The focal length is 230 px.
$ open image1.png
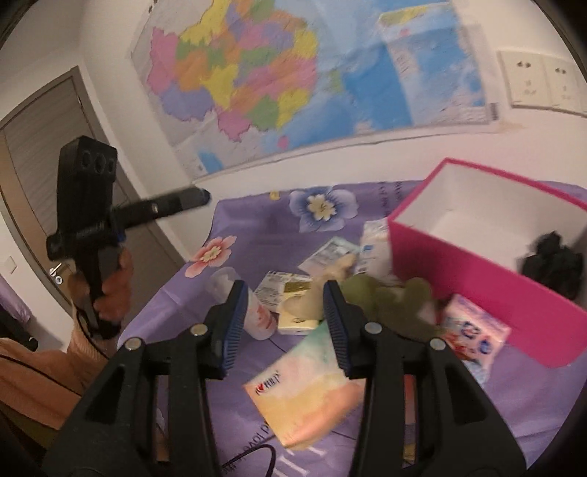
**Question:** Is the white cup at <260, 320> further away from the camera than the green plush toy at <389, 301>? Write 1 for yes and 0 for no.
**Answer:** 1

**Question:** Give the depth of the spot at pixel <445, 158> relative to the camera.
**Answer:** ~26.5 cm

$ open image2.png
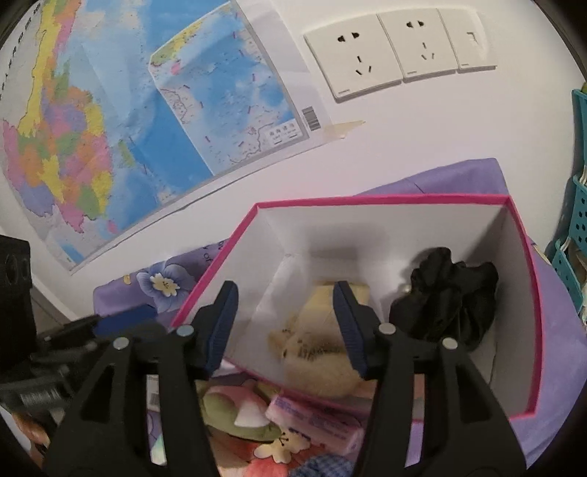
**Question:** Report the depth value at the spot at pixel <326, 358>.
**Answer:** ~15.9 cm

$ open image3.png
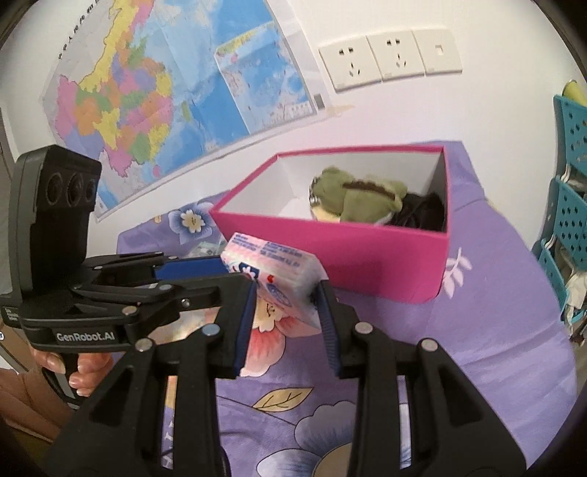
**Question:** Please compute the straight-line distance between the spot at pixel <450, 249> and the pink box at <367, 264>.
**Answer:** ~12.5 cm

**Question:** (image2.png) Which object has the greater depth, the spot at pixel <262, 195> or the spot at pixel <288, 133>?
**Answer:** The spot at pixel <262, 195>

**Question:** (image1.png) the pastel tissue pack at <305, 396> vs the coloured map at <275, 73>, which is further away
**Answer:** The coloured map

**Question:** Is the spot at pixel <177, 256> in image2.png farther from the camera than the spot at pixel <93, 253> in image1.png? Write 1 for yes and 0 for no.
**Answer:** 1

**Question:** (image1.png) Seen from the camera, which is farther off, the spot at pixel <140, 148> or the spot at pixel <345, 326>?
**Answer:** The spot at pixel <140, 148>

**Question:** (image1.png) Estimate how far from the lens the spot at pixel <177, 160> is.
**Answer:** ~79.2 cm

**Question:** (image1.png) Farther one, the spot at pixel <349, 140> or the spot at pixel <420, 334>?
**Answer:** The spot at pixel <349, 140>

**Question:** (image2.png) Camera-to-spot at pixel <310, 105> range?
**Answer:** ~22.0 cm

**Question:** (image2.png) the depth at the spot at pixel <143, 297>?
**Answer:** ~42.5 cm

